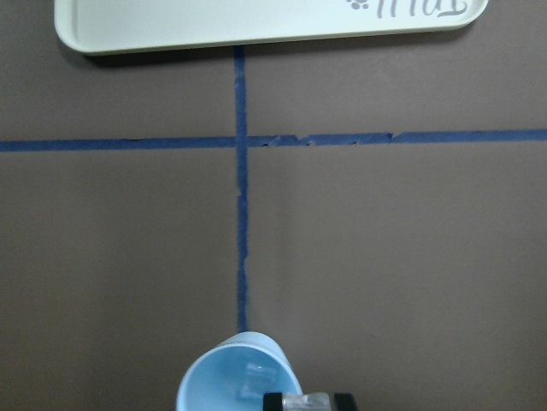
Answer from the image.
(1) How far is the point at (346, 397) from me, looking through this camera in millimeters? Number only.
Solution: 159
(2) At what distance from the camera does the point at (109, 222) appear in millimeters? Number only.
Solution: 343
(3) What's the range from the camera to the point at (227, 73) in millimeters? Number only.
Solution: 352
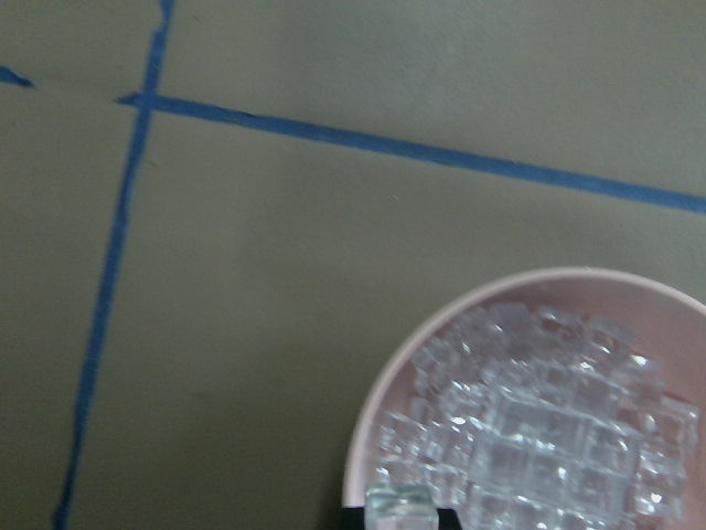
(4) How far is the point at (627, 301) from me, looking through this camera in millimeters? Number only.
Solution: 240
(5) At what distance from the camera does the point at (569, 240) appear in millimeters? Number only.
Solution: 317
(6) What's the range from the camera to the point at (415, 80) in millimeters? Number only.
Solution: 323
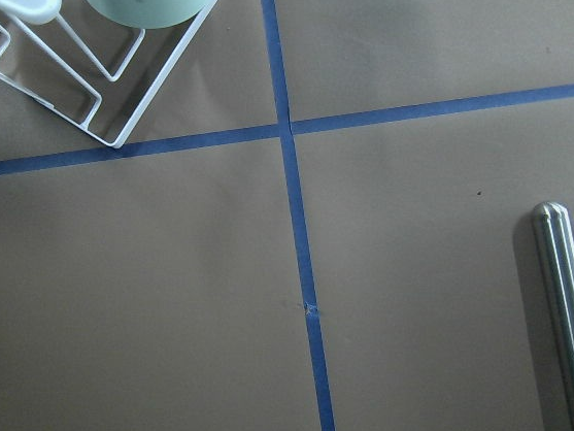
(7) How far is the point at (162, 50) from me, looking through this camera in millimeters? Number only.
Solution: 346
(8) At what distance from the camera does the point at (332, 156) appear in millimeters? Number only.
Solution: 356
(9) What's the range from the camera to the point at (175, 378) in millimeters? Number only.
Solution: 346
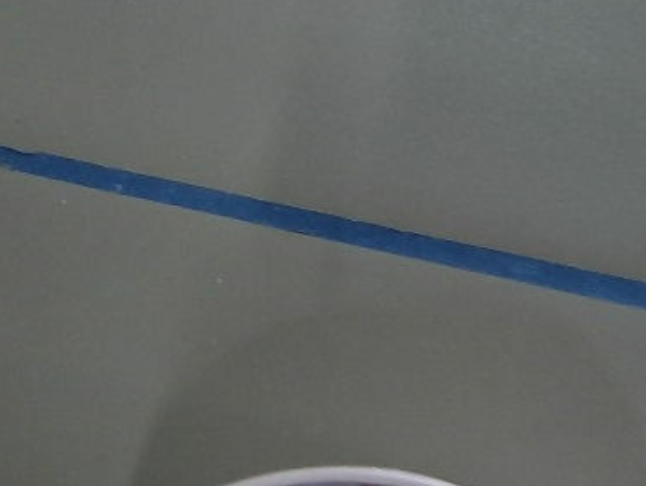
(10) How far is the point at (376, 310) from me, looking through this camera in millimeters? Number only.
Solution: 320
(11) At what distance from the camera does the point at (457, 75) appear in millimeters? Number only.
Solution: 320
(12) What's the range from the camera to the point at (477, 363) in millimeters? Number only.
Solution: 312
